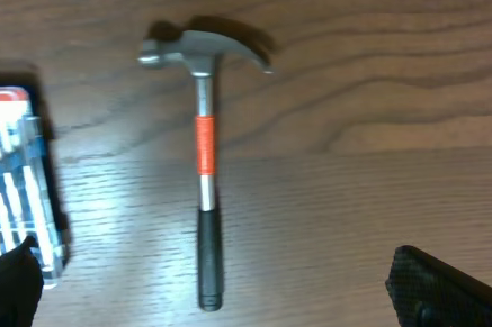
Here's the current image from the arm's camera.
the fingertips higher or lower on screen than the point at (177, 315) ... higher
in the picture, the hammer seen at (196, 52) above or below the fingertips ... above
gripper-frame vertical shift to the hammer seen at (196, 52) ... up 0.04 metres
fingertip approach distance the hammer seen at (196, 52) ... 0.11 metres
